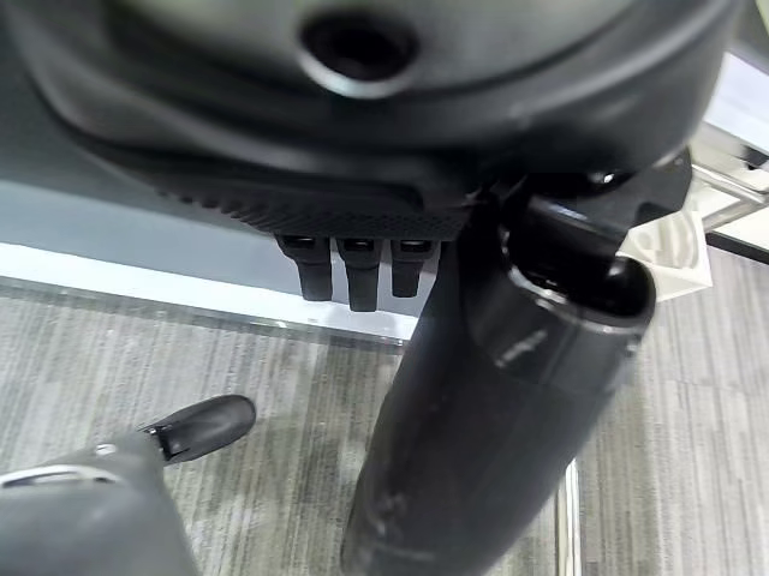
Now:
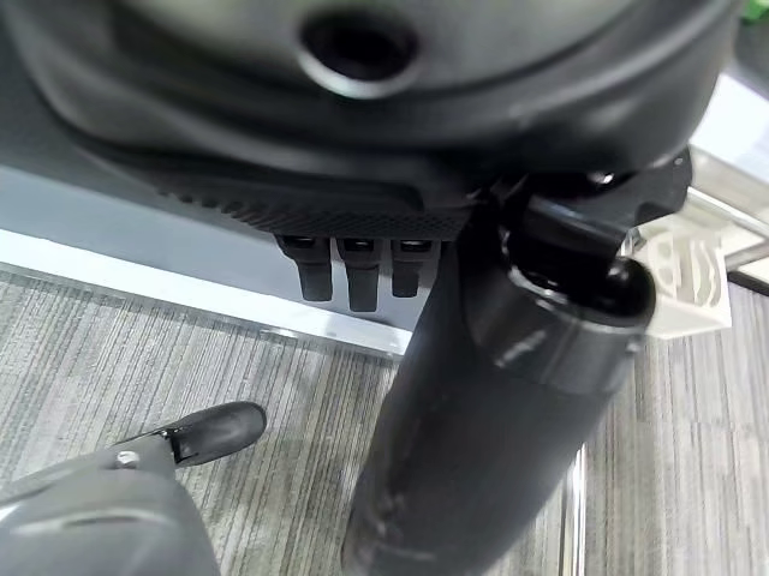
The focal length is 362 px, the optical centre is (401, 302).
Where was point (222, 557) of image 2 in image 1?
[224, 547]
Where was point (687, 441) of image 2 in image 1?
[675, 401]
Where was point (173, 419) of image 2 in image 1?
[161, 416]
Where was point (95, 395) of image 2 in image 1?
[78, 399]
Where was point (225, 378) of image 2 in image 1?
[210, 373]
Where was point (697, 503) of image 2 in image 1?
[688, 460]
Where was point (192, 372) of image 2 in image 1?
[176, 369]
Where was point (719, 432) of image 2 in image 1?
[706, 391]
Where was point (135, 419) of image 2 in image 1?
[121, 420]
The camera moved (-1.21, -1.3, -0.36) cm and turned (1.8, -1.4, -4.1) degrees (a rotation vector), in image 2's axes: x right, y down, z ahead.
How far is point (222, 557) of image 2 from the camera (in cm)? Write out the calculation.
Same point in image 1: (224, 547)
Lens distortion: small
Without the rotation = (224, 547) rotated by (-1.8, 1.4, 4.1) degrees = (214, 548)
Disparity in y = 548 - 557 = -9 px, too small to triangulate
Depth ≈ 49.5 cm
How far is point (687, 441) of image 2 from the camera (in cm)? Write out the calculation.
Same point in image 1: (675, 401)
Lens distortion: small
Without the rotation = (675, 401) rotated by (-1.8, 1.4, 4.1) degrees = (684, 436)
Disparity in y = 436 - 441 = -5 px, too small to triangulate
Depth ≈ 74.7 cm
